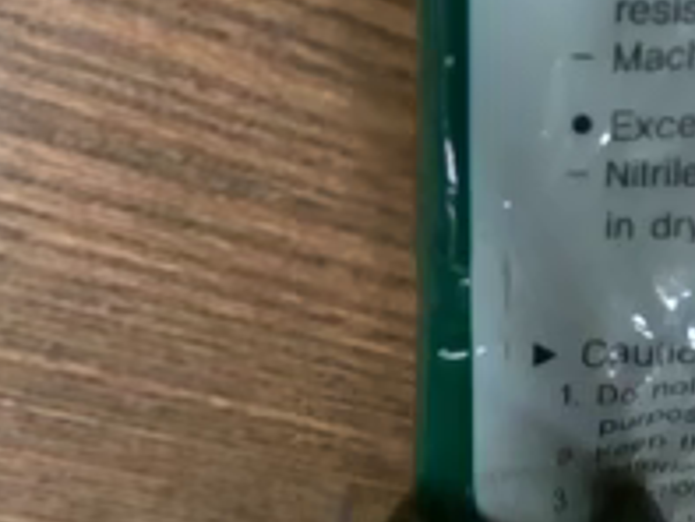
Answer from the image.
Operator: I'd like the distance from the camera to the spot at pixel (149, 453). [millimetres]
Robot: 93 millimetres
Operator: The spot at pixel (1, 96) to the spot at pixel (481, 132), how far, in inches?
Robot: 1.3 inches
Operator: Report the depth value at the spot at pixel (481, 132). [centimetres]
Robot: 7.6 centimetres
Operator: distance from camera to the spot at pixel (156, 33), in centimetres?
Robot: 7.7 centimetres
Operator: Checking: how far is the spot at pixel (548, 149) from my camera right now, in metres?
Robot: 0.076 metres
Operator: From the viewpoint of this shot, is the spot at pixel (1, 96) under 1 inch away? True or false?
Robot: false
